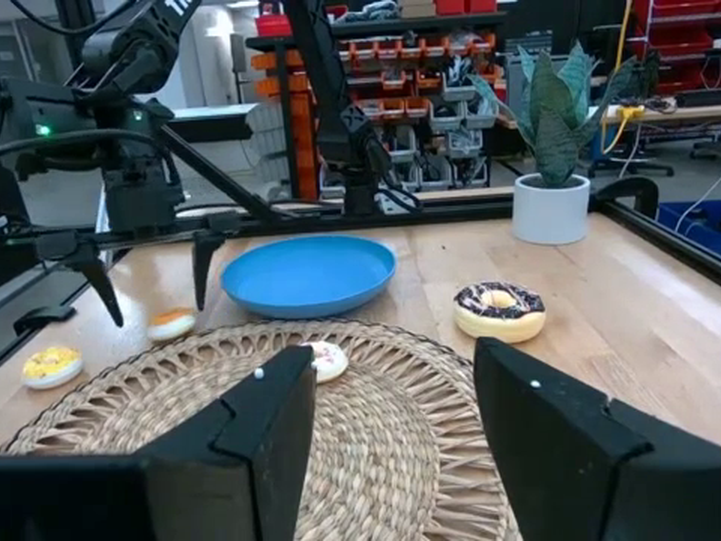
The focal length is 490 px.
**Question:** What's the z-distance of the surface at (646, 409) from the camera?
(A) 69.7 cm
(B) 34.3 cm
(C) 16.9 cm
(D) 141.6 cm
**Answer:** (B) 34.3 cm

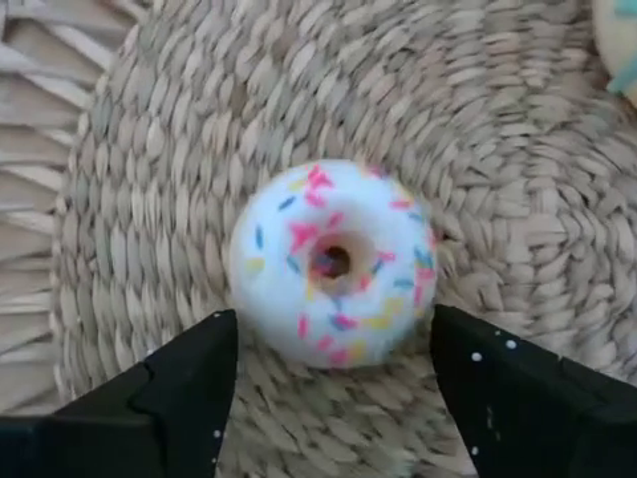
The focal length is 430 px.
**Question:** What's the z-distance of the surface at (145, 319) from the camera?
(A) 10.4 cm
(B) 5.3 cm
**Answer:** (A) 10.4 cm

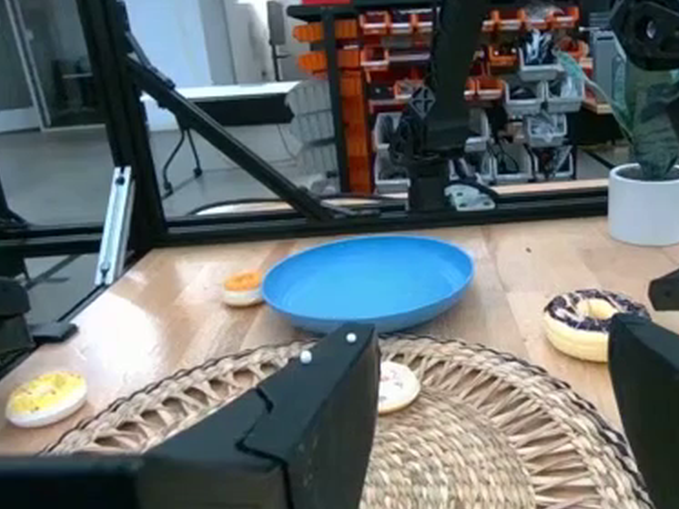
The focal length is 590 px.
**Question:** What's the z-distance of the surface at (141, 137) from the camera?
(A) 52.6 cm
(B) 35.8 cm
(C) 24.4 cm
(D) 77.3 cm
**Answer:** (D) 77.3 cm

